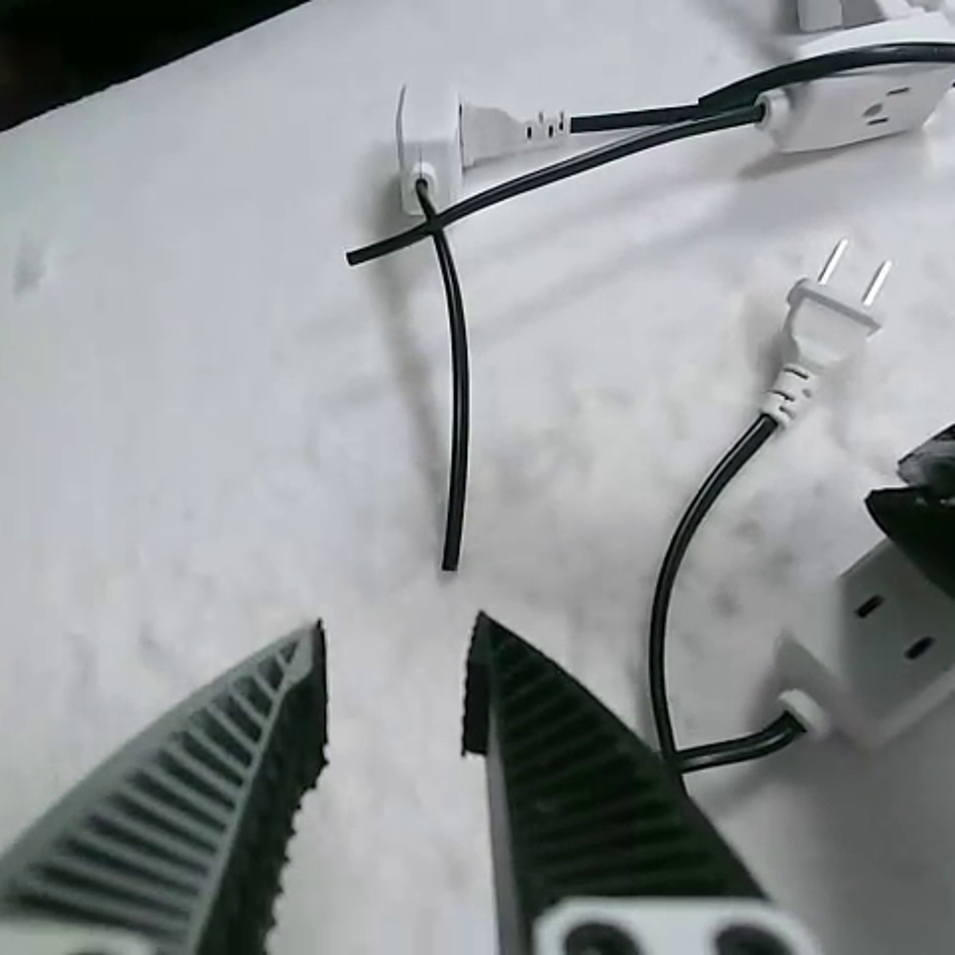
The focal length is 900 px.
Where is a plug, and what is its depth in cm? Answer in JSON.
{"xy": [828, 329], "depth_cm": 22.1}
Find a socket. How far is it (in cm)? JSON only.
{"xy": [878, 647], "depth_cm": 16.6}
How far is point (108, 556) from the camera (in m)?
0.245
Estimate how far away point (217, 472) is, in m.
0.249
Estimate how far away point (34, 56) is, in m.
0.709
